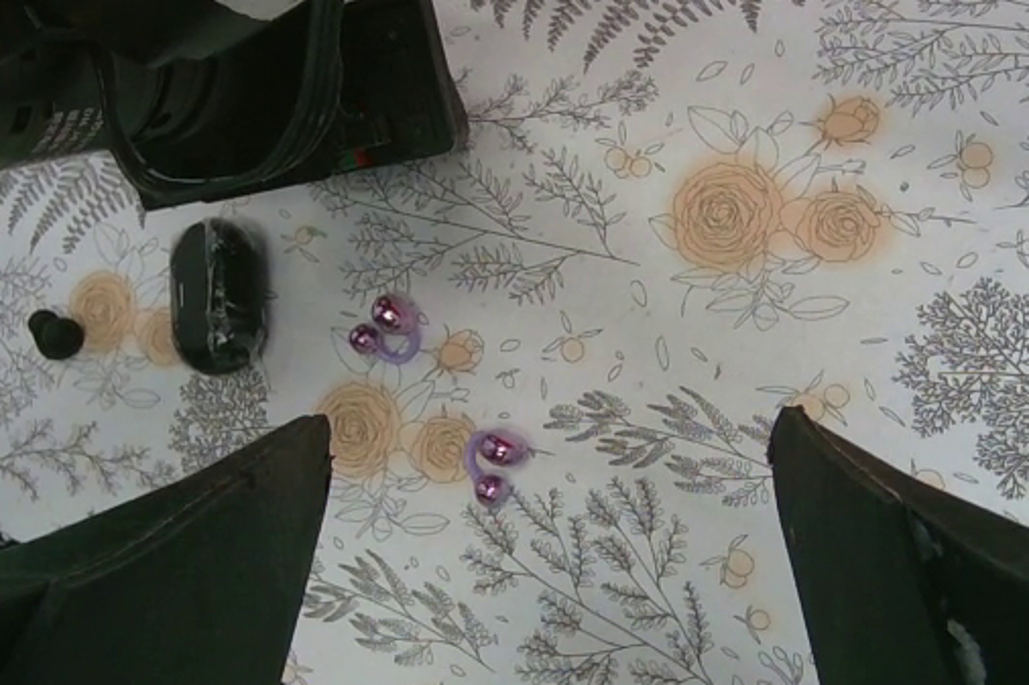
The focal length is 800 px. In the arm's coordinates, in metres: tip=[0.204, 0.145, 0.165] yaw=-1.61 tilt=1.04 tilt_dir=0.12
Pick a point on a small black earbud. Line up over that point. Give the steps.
Small black earbud: pixel (57, 336)
Where the gripper would land: (671, 440)
Gap right in the image ≈ -0.280 m
Gap up in the image ≈ 0.048 m
Image right, in the arm's axes = (cos(yaw), sin(yaw)) = (cos(-1.61), sin(-1.61)) = (-0.039, -0.999)
Image up, in the arm's axes = (-sin(yaw), cos(yaw)) = (0.999, -0.039)
Move = gap right × image right + gap up × image up = -0.280 × (-0.039, -0.999) + 0.048 × (0.999, -0.039) = (0.059, 0.278) m
Target = tip + move = (0.204, 0.145) + (0.059, 0.278) = (0.263, 0.423) m
Distance to move = √(0.059² + 0.278²) = 0.284 m
Lined up to begin with (within 0.02 m)? 0.284 ≥ 0.02, so no
